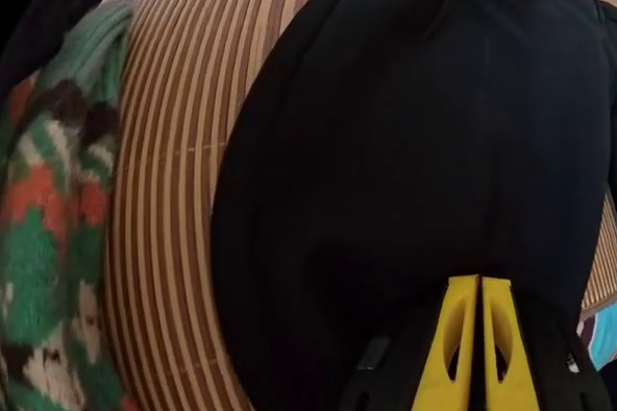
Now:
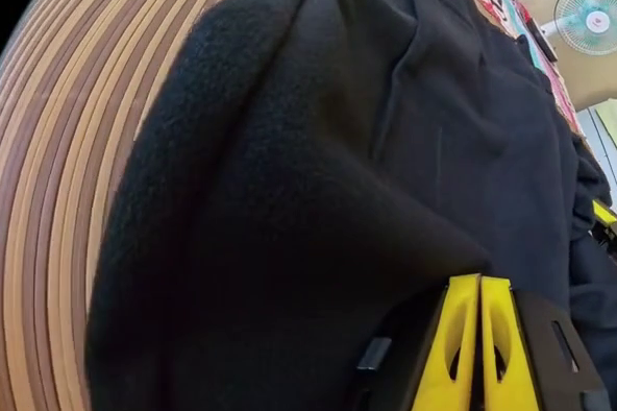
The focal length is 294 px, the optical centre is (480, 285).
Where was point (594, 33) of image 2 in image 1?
out of view
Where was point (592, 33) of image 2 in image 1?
out of view
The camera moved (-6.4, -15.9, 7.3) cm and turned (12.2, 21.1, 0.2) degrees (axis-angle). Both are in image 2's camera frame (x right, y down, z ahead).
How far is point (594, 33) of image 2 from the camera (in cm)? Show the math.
Match in image 1: out of view, so can't triangulate
Depth ≈ 88.9 cm
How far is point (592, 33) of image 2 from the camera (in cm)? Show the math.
Match in image 1: out of view, so can't triangulate
Depth ≈ 89.2 cm
